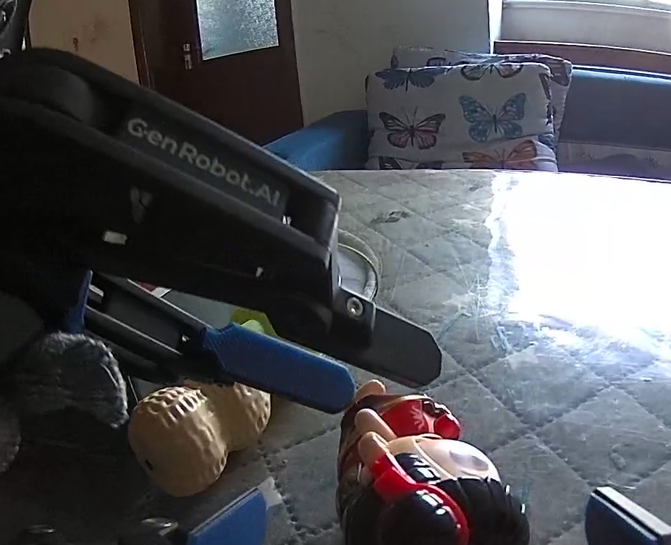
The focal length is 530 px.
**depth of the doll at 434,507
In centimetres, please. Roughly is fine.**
10 cm

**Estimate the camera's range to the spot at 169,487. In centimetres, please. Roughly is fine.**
20 cm

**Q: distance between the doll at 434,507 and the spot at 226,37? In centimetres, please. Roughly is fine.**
278 cm

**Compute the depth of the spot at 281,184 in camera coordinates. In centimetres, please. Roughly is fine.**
11 cm

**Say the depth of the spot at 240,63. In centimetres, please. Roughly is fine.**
242 cm

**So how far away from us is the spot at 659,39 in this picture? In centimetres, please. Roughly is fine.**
196 cm

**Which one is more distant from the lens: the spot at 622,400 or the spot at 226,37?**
The spot at 226,37

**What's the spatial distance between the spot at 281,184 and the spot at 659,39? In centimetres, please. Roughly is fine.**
257 cm

